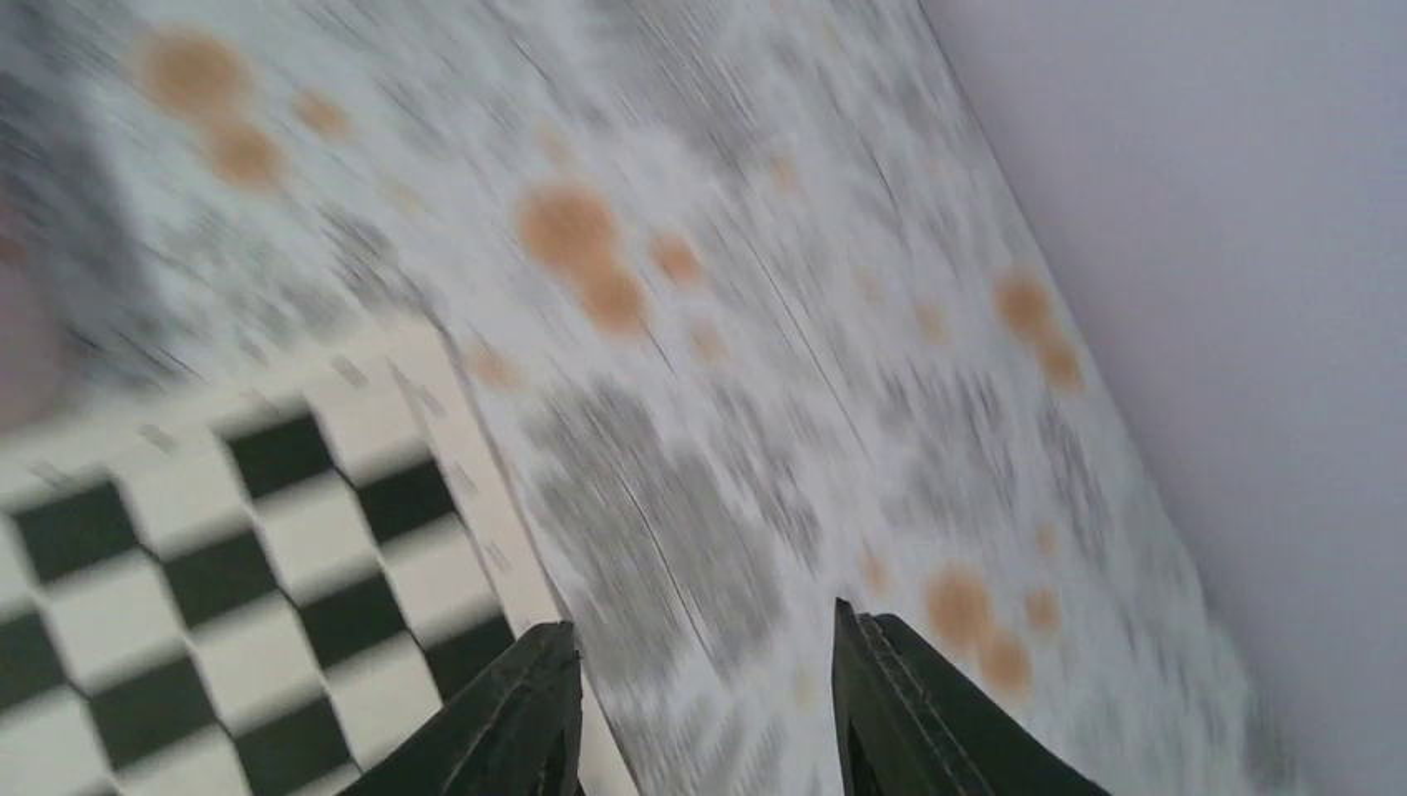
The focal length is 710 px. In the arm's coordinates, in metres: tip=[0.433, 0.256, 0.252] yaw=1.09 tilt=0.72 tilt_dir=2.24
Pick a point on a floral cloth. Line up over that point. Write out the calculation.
Floral cloth: at (671, 189)
Going straight down, the gripper lands at: (549, 582)
Offset right in the picture ≈ 0.053 m
Offset up in the picture ≈ 0.197 m
Picture right, in the arm's axes = (cos(yaw), sin(yaw)) = (cos(1.09), sin(1.09)) = (0.462, 0.887)
Picture up, in the arm's axes = (-sin(yaw), cos(yaw)) = (-0.887, 0.462)
Move = offset right × picture right + offset up × picture up = 0.053 × (0.462, 0.887) + 0.197 × (-0.887, 0.462) = (-0.150, 0.138) m
New position = tip + move = (0.433, 0.256) + (-0.150, 0.138) = (0.283, 0.394) m
Distance to move = √((-0.150)² + 0.138²) = 0.204 m
Lined up before moving (within 0.02 m)? 0.204 ≥ 0.02, so no
